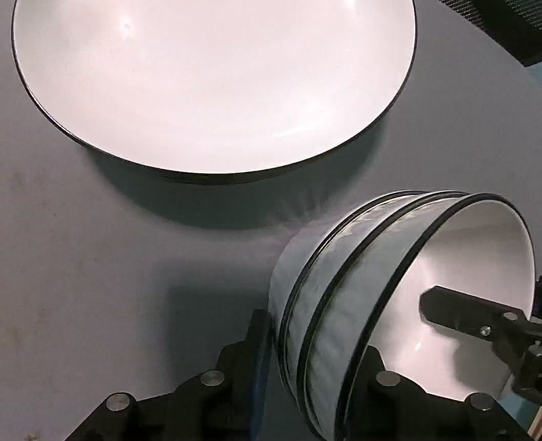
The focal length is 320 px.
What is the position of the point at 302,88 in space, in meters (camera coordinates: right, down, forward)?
(0.014, -0.062, 0.138)

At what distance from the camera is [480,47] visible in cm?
19.2

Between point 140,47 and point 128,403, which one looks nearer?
point 128,403

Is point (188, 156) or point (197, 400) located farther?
point (188, 156)

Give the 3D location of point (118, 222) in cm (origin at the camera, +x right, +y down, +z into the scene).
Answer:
(-7.0, 0.0, 13.3)

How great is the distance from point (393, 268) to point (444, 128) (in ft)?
0.54

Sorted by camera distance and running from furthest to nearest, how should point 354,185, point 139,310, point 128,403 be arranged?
point 354,185, point 139,310, point 128,403

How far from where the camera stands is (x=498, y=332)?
0.08 m

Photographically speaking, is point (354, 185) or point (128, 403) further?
point (354, 185)

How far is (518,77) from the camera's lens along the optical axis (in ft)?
0.70

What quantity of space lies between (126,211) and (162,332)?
2.41 inches

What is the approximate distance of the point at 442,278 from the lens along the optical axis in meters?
0.14

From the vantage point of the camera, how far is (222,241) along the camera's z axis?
0.486 ft

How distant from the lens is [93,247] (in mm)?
130

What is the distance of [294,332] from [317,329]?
10 millimetres

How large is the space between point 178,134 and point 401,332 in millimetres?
136

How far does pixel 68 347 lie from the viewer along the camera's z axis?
0.417ft

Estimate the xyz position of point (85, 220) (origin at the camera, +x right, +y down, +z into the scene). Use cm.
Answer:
(-8.7, -0.1, 12.7)

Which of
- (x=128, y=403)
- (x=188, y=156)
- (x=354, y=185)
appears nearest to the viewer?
(x=128, y=403)

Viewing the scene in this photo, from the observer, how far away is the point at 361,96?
0.12m

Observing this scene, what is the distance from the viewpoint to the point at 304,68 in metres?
0.14

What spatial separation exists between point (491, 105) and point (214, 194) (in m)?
0.23

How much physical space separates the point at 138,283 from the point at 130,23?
0.405 ft
